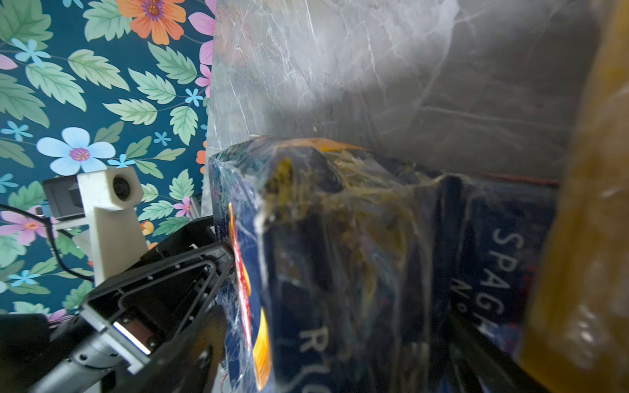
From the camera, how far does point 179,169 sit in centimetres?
52.8

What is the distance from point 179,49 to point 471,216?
0.53 m

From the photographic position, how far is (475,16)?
3.86 inches

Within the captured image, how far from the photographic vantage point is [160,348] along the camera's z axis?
0.15 m

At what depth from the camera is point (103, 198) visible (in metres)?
0.18

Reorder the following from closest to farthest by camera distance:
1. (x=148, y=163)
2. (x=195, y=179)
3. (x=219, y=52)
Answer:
(x=219, y=52) < (x=148, y=163) < (x=195, y=179)

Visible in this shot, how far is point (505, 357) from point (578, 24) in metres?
0.12

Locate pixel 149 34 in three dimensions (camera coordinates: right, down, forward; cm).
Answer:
(-27.9, -25.8, 38.9)

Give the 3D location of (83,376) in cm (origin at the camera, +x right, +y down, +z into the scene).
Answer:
(-17.3, 12.6, 18.4)

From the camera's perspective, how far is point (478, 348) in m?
0.07

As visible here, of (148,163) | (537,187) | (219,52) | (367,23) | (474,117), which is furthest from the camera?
(148,163)

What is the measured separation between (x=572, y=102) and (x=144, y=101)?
563 millimetres

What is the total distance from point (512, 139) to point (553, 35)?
39mm

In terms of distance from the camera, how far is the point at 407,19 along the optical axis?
0.405 ft

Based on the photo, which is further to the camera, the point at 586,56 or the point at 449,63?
the point at 449,63

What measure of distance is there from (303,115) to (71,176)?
0.595 feet

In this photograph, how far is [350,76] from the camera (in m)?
0.16

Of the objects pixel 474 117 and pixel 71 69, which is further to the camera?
pixel 71 69

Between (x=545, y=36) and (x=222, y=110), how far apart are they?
37.7 cm

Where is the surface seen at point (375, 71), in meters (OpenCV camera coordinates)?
(0.041, -0.078, 0.143)

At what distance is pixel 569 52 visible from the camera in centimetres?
7.7

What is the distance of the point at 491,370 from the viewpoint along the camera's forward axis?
2.33 inches

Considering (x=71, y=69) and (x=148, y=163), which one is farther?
(x=148, y=163)
